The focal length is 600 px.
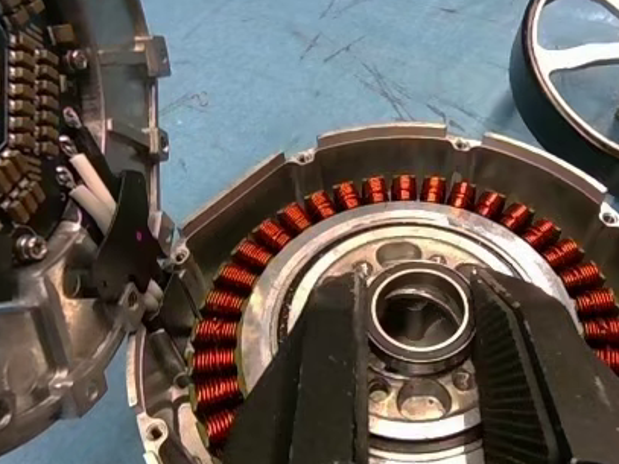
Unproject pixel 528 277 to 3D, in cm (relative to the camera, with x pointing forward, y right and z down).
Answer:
(11.2, 4.2, 0.9)

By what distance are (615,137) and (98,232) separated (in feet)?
0.488

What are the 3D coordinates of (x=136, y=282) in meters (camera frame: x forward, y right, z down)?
(0.106, -0.029, 0.009)

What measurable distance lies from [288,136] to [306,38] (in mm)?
59

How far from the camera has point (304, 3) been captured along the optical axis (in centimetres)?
25.4

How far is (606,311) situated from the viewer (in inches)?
4.28

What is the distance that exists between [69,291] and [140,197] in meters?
0.024

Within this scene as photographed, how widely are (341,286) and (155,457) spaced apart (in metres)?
0.038

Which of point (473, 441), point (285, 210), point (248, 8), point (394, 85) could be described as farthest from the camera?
point (248, 8)

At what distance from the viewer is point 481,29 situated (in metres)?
0.225

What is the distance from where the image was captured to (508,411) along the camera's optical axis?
7.6cm

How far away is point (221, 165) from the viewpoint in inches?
7.52

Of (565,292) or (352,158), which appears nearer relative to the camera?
(565,292)

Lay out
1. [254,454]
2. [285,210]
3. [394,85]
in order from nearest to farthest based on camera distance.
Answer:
1. [254,454]
2. [285,210]
3. [394,85]

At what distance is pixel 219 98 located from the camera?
0.216m

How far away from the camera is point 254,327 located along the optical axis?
111 millimetres

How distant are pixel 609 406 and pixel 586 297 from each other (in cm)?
5.1

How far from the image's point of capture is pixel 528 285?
92 mm

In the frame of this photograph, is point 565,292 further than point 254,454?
Yes

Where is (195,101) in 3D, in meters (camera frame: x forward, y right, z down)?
(0.216, -0.039, -0.046)

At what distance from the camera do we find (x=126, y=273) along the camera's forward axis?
0.103 m

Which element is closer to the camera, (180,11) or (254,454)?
(254,454)

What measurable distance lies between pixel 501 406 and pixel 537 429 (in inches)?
0.66
